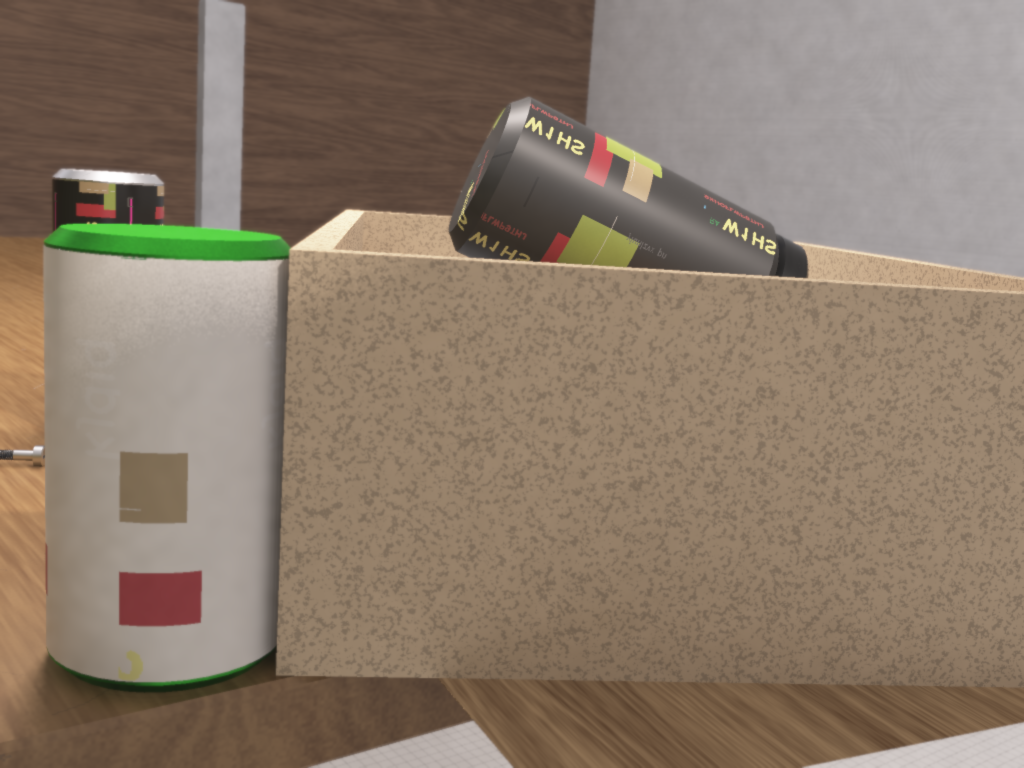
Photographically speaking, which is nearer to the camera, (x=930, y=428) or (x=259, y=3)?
(x=930, y=428)

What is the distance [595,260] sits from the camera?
443 millimetres

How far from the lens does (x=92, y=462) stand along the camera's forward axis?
0.928 feet

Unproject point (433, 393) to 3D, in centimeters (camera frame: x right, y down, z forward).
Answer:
(-2.1, 0.3, 30.1)

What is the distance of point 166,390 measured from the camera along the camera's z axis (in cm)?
27.9

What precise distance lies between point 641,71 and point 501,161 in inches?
167.84

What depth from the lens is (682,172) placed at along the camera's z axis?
14.360 feet

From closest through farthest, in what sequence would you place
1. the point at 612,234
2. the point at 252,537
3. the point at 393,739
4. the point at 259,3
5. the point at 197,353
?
the point at 197,353 → the point at 252,537 → the point at 393,739 → the point at 612,234 → the point at 259,3

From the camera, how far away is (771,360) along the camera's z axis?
1.017 ft

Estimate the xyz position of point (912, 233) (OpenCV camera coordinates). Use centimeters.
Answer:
(134.6, -50.6, 370.1)

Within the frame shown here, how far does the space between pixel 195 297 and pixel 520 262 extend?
0.086 meters

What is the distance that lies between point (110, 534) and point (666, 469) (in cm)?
15.1

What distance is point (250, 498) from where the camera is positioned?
0.976 feet

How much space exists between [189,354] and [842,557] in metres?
0.193

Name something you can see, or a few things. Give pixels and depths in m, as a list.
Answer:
- jar [602,206]: 0.437 m

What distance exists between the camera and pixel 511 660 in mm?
318

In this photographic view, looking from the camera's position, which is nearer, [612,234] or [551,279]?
[551,279]

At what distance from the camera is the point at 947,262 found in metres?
3.621
